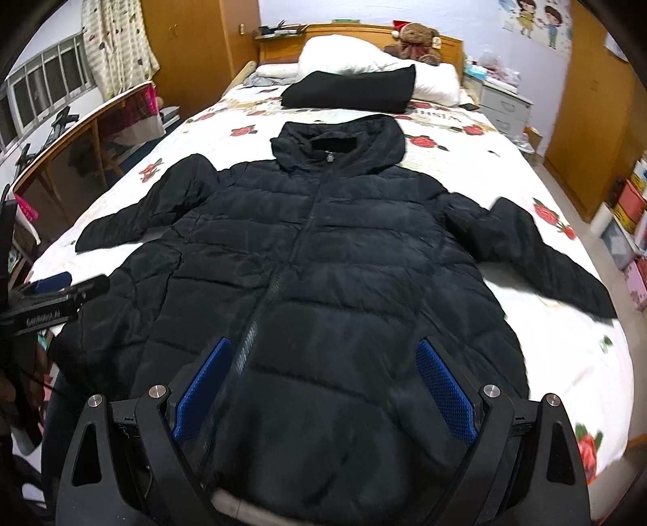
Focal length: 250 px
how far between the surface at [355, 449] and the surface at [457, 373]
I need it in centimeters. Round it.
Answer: Roughly 10 centimetres in a straight line.
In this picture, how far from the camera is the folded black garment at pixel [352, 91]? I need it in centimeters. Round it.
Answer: Roughly 76 centimetres.
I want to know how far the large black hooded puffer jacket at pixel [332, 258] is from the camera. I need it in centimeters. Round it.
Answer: Depth: 28 centimetres.
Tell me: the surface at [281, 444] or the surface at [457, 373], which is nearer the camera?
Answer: That's the surface at [457, 373].
